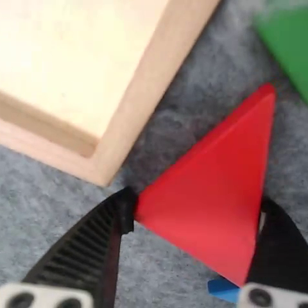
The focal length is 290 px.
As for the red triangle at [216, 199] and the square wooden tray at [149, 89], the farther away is the red triangle.
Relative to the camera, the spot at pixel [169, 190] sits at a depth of 0.10 m.
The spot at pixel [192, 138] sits 0.10 m from the camera.
